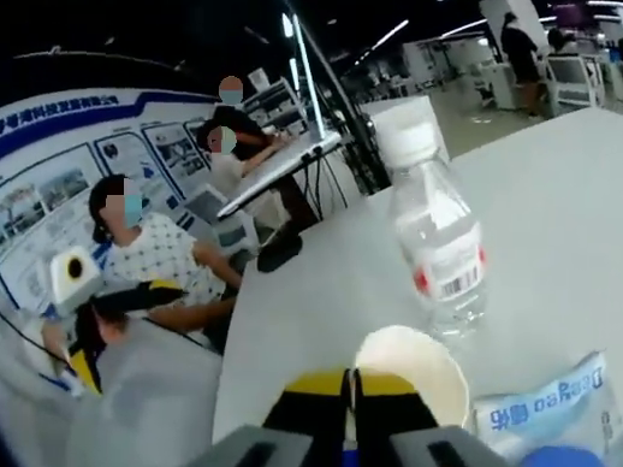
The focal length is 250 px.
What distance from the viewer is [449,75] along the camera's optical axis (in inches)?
149.57

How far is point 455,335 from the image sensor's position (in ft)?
0.599

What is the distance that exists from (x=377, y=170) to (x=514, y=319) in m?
0.504

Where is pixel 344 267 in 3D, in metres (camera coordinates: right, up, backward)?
(0.047, -0.049, -0.355)

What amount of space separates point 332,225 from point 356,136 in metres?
0.231

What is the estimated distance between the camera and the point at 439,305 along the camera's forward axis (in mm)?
156

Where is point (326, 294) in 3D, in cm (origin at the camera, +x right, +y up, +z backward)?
(1.9, -8.1, -32.8)

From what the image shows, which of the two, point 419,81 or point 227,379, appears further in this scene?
point 419,81

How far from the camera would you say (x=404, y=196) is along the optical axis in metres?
0.141

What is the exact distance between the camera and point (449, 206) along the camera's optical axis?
126 millimetres

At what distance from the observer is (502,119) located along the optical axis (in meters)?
2.338

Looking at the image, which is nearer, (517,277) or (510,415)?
(510,415)

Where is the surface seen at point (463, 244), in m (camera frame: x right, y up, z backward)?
(0.089, -0.005, -0.129)

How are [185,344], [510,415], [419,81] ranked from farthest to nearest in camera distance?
[419,81] → [185,344] → [510,415]

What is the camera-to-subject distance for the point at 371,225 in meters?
0.412

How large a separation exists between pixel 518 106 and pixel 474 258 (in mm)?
3813

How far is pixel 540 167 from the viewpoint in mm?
285

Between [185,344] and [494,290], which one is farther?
[185,344]

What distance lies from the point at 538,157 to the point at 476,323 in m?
0.381

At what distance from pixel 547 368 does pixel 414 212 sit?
165 mm

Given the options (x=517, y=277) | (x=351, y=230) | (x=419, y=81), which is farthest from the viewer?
(x=419, y=81)

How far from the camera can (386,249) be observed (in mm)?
338

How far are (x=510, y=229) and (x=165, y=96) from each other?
4.253m
